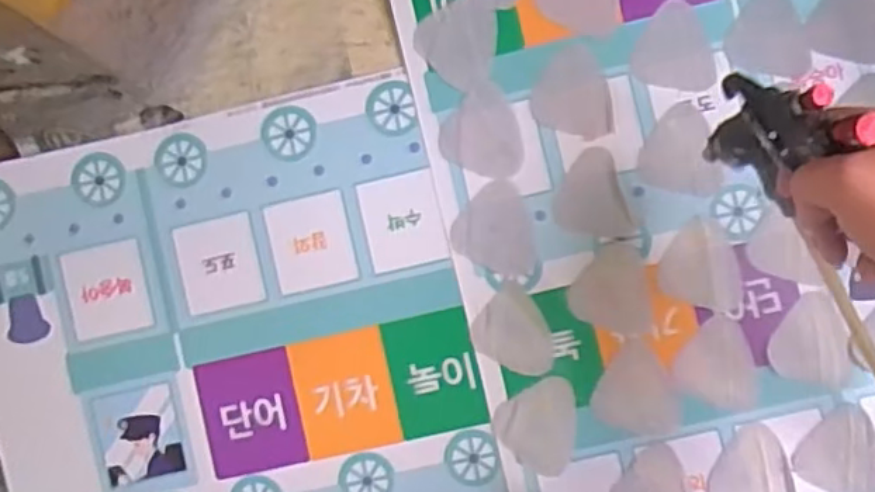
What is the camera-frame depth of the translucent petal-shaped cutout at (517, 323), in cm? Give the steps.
Edge pixels: (480, 310), (550, 369)
True size across the line of sight ≈ 6.4 cm
Apparent size = √((550 − 480)² + (369 − 310)²) = 92 px
Focal length ≈ 790 px
Depth = focal length × true size ÷ apparent size = 790 × 6.4 ÷ 92 = 55.0 cm
